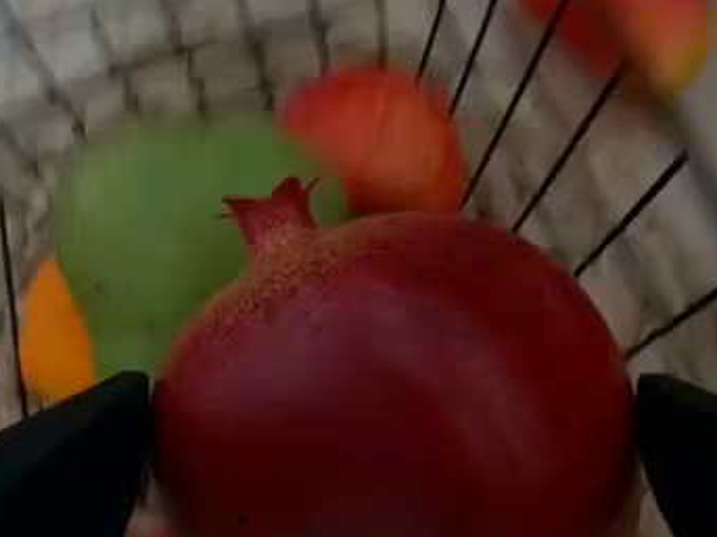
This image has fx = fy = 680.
[request] How far are the dark-red fruit at <391, 433> and point <600, 429> from each other? Measure in inches.
[reply] Approximately 1.2 in.
[request] Is the dark-red fruit at <391, 433> nearer the camera than point <661, 212>, or is it the reverse?
[reply] The dark-red fruit at <391, 433> is closer to the camera.
[request] Which sits in front relative to the camera, point <143, 11> or point <690, 404>?
[reply] Point <690, 404> is closer.
[request] What is the true 3D distance from the green pear at <141, 224> to point <690, 404>? Measure in inches.
[reply] 5.1 in
[request] Is point <536, 477> nearer the camera than the green pear at <141, 224>, or is it the reverse?
[reply] Point <536, 477> is the nearer one.
[request] Which object, point <312, 283> or point <423, 130>, has more distance to the camera?
[reply] That would be point <423, 130>.
